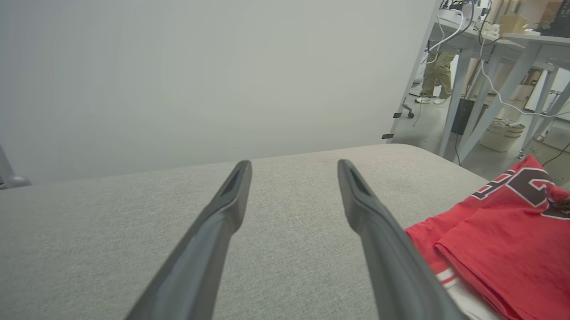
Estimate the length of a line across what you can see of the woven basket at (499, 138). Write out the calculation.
Real size ≈ 27.8 cm
Edges: (493, 150), (510, 120)
Size in pixels = √((510 - 493)² + (150 - 120)²) = 34 px
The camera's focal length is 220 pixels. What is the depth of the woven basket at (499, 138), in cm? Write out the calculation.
Distance = focal length × real size / size in pixels = 220 × 27.8 / 34 = 179.9 cm
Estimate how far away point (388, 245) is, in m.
0.065
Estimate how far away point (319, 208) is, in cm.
32.1
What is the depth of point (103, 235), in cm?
24.1
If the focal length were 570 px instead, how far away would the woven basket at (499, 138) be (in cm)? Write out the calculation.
Distance = focal length × real size / size in pixels = 570 × 27.8 / 34 = 466.1 cm
